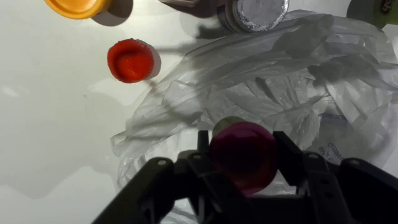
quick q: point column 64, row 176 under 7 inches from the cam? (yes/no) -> no
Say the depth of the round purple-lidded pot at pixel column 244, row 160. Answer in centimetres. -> 14.5
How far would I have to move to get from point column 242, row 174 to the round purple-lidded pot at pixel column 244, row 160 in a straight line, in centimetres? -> 0.9
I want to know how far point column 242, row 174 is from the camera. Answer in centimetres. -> 14.6
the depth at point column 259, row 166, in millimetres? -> 146
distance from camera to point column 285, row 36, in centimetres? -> 23.5
